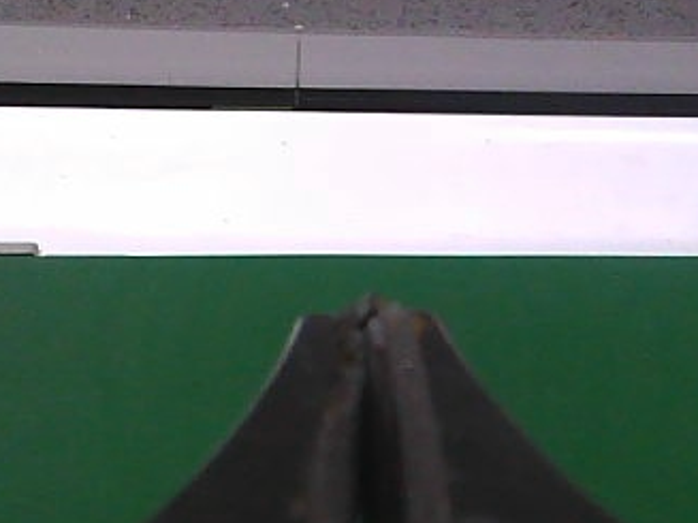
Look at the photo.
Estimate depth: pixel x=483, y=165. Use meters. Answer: 0.536
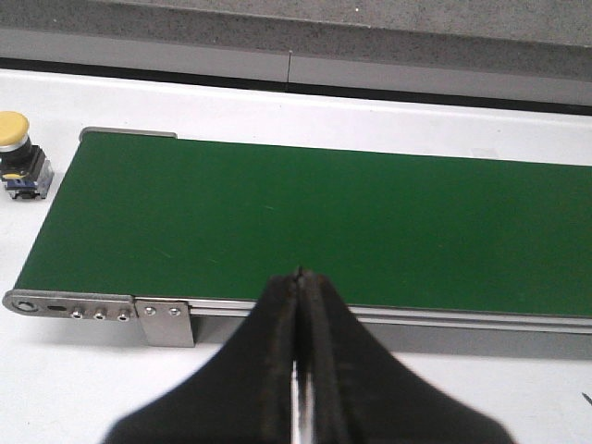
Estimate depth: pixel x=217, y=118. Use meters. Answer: 0.507
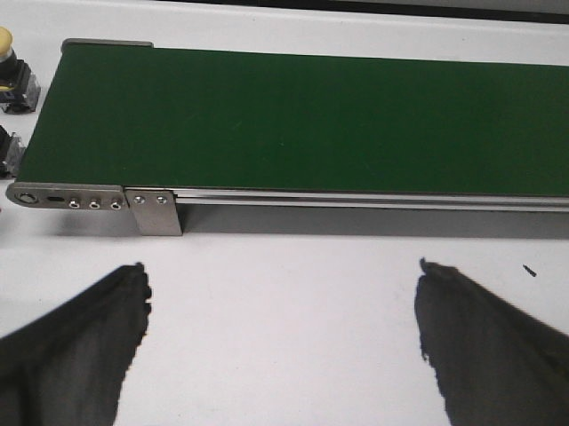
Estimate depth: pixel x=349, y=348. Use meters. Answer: 0.330
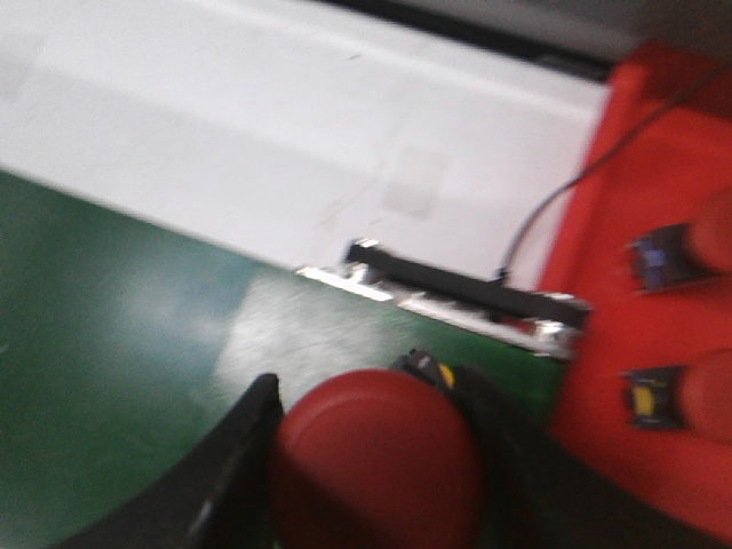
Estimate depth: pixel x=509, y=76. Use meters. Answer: 0.337
